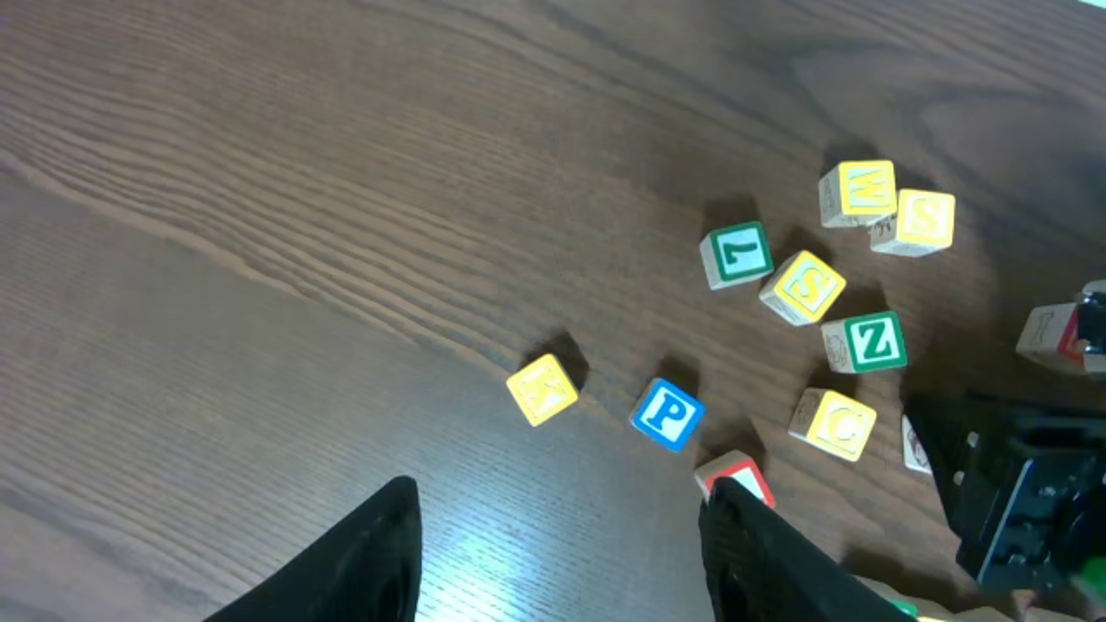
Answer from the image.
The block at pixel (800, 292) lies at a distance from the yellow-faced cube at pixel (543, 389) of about 15.1 cm.
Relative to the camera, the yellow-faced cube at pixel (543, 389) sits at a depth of 31.1 cm.
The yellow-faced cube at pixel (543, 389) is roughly 3.1 cm across.
